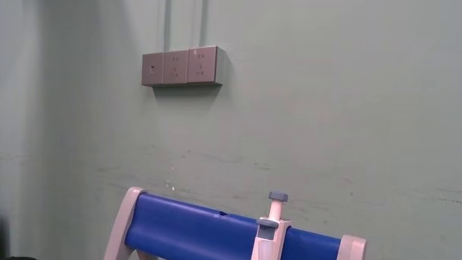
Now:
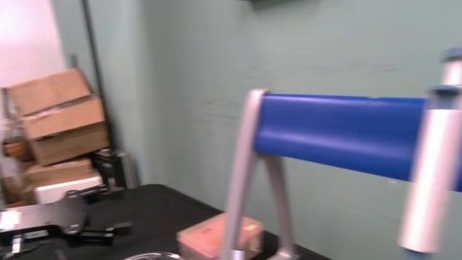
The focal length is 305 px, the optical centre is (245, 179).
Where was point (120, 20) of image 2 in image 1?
[14, 71]
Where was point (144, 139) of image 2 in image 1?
[22, 197]
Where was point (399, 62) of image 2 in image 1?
[270, 164]
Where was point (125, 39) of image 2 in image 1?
[16, 91]
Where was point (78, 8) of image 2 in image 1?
out of view
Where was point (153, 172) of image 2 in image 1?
[26, 236]
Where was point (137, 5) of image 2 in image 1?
[37, 63]
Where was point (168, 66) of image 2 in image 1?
[63, 128]
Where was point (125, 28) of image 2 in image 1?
[19, 80]
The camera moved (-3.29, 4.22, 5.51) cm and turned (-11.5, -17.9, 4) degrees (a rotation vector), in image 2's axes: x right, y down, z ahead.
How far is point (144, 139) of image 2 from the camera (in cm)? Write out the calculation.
In image 1: (22, 197)
Lens distortion: small
Corrected for the turn = (22, 197) rotated by (11.5, 17.9, -4) degrees = (143, 147)
Parallax in y = 147 - 139 = 8 px, too small to triangulate
Estimated depth ~ 155.6 cm
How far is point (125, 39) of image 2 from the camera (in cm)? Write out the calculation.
In image 1: (16, 91)
Lens distortion: small
Corrected for the turn = (16, 91) rotated by (11.5, 17.9, -4) degrees = (123, 53)
Parallax in y = 53 - 39 = 14 px
Pixels from centre = 53 - 179 = -126 px
Depth = (focal length * move down - pixels from centre * move ahead) / parallax = (305 * 4.22 - (-126) * 5.51) / 14 = (1287.1 - (-694.26)) / 14 = 1981.36 / 14 = 141.5 cm
